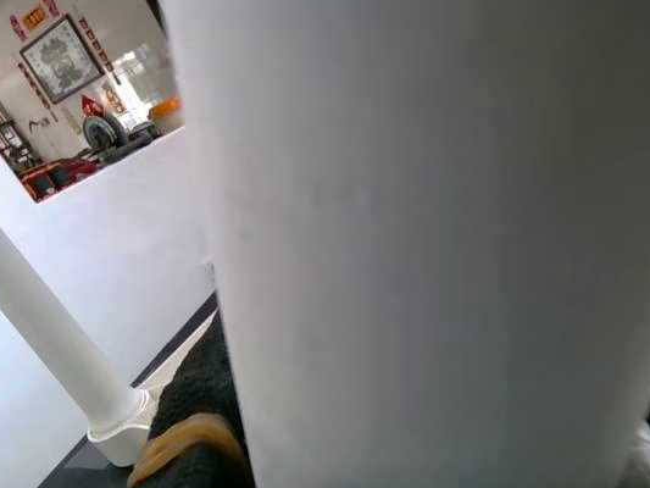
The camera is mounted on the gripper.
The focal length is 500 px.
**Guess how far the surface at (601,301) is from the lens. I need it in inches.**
roughly 1.8 in

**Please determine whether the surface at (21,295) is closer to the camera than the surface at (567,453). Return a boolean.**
false

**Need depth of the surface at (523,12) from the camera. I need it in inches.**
roughly 1.5 in

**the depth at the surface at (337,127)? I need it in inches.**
roughly 1.7 in

